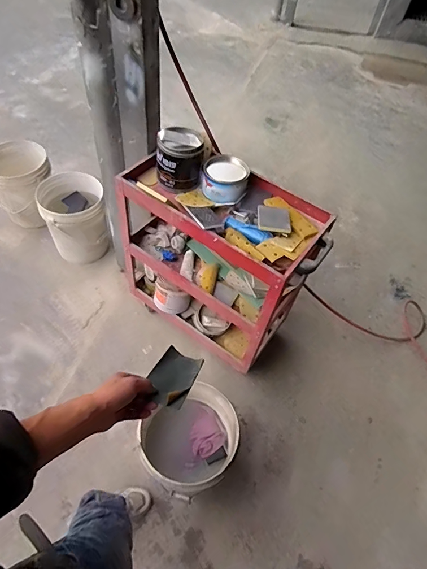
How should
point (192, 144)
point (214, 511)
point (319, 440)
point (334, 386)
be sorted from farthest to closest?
point (334, 386) > point (319, 440) > point (214, 511) > point (192, 144)

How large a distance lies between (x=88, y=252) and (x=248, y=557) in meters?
1.450

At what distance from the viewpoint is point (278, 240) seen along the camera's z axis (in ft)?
3.644

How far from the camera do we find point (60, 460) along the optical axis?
136.4cm

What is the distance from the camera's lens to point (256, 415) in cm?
152.6

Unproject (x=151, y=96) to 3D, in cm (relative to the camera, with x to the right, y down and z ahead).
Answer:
(-19.1, -57.5, 112.6)

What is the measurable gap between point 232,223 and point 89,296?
37.13 inches

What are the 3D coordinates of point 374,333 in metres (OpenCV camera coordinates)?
(0.761, 0.229, 1.769)

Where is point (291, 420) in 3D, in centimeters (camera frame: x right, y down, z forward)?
(31.2, 54.4, 150.7)

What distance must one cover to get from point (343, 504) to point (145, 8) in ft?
5.381

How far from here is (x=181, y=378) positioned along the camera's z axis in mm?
660

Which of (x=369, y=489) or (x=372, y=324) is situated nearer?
(x=369, y=489)

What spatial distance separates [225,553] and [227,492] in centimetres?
17.5

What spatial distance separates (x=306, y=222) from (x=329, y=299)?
0.755 metres

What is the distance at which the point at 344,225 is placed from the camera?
2185mm

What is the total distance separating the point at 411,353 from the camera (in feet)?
5.512

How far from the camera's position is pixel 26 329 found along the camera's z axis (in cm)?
164.5

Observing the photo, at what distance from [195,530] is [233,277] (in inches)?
34.38

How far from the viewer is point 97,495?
1140 millimetres

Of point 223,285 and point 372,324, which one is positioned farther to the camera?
point 372,324

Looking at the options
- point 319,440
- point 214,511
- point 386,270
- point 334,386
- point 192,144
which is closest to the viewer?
point 192,144

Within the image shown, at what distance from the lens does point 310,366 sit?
168.9 cm
